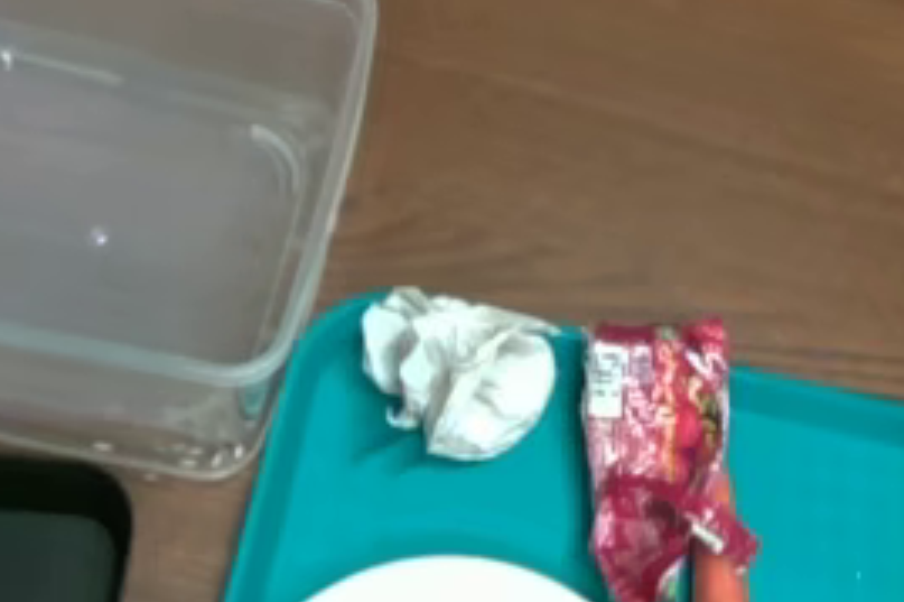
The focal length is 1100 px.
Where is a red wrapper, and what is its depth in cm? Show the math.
Position in the image: (653, 364)
Endpoints: (659, 327), (676, 588)
Size in the image = √((676 - 659)² + (588 - 327)²) = 262 px
Real size ≈ 11.2 cm
Distance = focal length × real size / size in the image = 1100 × 11.2 / 262 = 47.0 cm
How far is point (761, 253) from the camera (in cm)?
56.2
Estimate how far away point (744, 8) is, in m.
0.64
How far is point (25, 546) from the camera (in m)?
0.41
